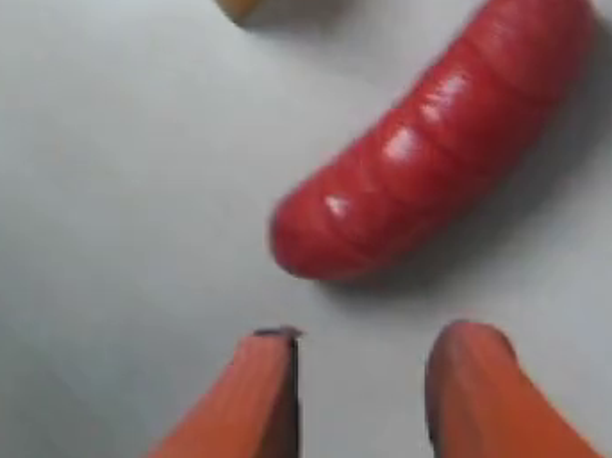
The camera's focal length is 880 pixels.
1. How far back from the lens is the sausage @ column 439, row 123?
about 184 mm
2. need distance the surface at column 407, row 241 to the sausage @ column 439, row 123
about 29 mm
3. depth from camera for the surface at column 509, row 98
about 179 mm
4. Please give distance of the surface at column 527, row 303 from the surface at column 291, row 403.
about 108 mm
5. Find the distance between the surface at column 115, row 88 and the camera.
about 247 mm
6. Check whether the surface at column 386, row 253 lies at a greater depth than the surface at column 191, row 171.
nope
